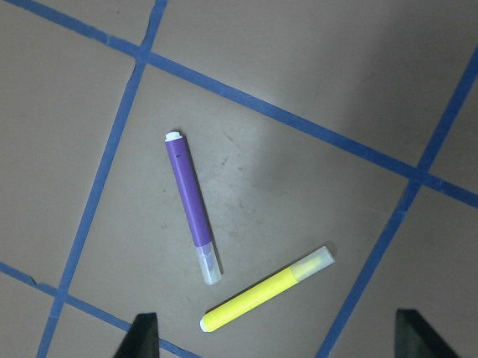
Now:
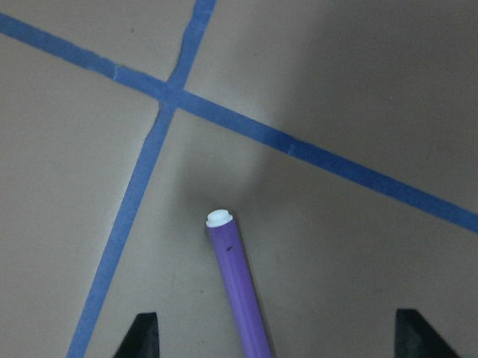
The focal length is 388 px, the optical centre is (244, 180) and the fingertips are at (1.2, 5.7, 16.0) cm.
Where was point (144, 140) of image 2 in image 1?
[125, 85]
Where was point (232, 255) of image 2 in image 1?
[180, 160]
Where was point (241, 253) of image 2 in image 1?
[188, 159]
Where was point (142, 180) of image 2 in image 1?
[125, 112]
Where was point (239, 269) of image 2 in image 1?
[185, 170]
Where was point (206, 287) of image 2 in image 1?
[167, 185]
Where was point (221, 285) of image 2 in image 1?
[177, 184]
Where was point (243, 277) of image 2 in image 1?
[188, 175]
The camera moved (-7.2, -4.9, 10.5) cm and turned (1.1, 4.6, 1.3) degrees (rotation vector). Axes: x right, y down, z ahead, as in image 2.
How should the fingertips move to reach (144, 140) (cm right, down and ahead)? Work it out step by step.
Match in image 1: (125, 85)
Lens distortion: small
Without the rotation = (125, 85) rotated by (-1.1, -4.6, -1.3) degrees = (88, 93)
Disparity in x = 88 - 144 = -56 px
Pixels from centre = 88 - 244 = -156 px
Depth = (focal length * move right - pixels from centre * move ahead) / disparity = (388 * (-7.2) - (-156) * 10.5) / (-56) = (-2793.6 - (-1638)) / (-56) = -1155.6 / (-56) = 20.6 cm
Right of the camera = (x - centre x) * depth / focal length = (144 - 244) * 20.6 / 388 = -5.3 cm
Down from the camera = (y - centre y) * depth / focal length = (140 - 180) * 20.6 / 388 = -2.1 cm
From the fingertips = (right, down, depth) - fingertips = (-5.3, -2.1, 20.6) - (1.2, 5.7, 16.0) = (-6.5, -7.8, 4.6) cm
Is that point where the fingertips would close? no
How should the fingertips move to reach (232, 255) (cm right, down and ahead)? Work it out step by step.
Match in image 1: (180, 160)
Lens distortion: small
Without the rotation = (180, 160) rotated by (-1.1, -4.6, -1.3) degrees = (147, 169)
Disparity in y = 169 - 255 = -86 px
Pixels from centre = 169 - 180 = -11 px
Depth = (focal length * move down - pixels from centre * move ahead) / disparity = (388 * (-4.9) - (-11) * 10.5) / (-86) = (-1901.2 - (-115.5)) / (-86) = -1785.7 / (-86) = 20.8 cm
Right of the camera = (x - centre x) * depth / focal length = (232 - 244) * 20.8 / 388 = -0.6 cm
Down from the camera = (y - centre y) * depth / focal length = (255 - 180) * 20.8 / 388 = 4.0 cm
From the fingertips = (right, down, depth) - fingertips = (-0.6, 4.0, 20.8) - (1.2, 5.7, 16.0) = (-1.8, -1.7, 4.8) cm
Is that point where the fingertips would close? no
